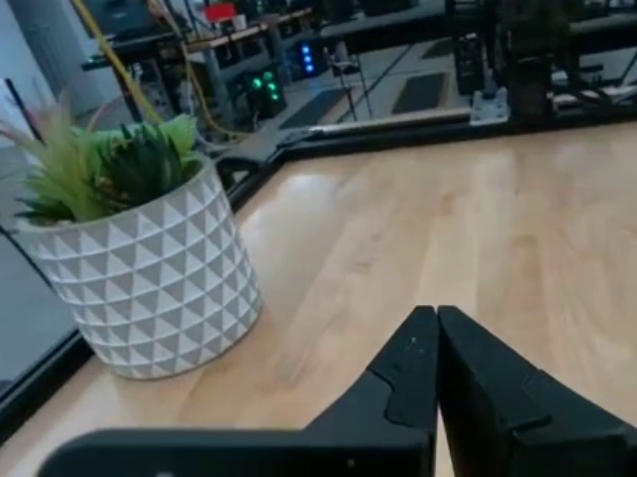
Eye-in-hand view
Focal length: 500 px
**Question:** What's farther from the viewpoint: pixel (413, 14) or pixel (97, 421)? Reply in plain English.
**Answer:** Between pixel (413, 14) and pixel (97, 421), the one lying at greater depth is pixel (413, 14).

**Question:** Am I right that pixel (169, 59) is closer to the camera than pixel (630, 23), or not?
**Answer:** no

**Question:** How far into the scene is pixel (306, 108), counting from the camera? Reply in plain English.
**Answer:** Pixel (306, 108) appears at a camera distance of 5075 millimeters.

**Question:** Not the pixel distance, the real one: how far is pixel (82, 49) from pixel (630, 23)? Reply in plain English.
**Answer:** The 3D distance between pixel (82, 49) and pixel (630, 23) comes to 5694 millimeters.

**Question:** Please tell me the depth of pixel (82, 49) as seen from the camera. Reply in plain English.
**Answer:** Relative to the camera, pixel (82, 49) sits at a depth of 5491 millimeters.

**Question:** Tell me how far it is between pixel (306, 108) and pixel (627, 11). Reply in plain English.
**Answer:** From pixel (306, 108) to pixel (627, 11) it is 4792 millimeters.

**Question:** What's the depth of pixel (627, 11) in this frame? Reply in plain English.
**Answer:** From the viewpoint of this photo, pixel (627, 11) is 426 millimeters away.

